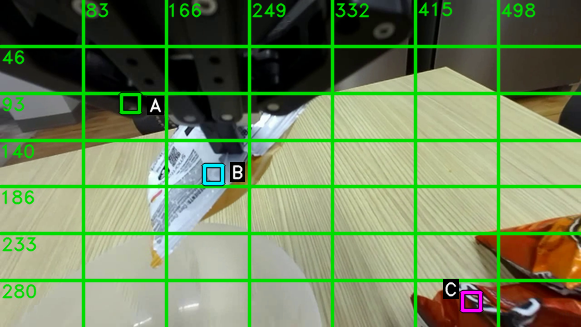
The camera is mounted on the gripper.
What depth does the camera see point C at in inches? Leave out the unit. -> 8.5
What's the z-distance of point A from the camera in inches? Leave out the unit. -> 4.6
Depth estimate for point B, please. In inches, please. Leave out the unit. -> 6.6
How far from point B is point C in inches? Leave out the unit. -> 7.3
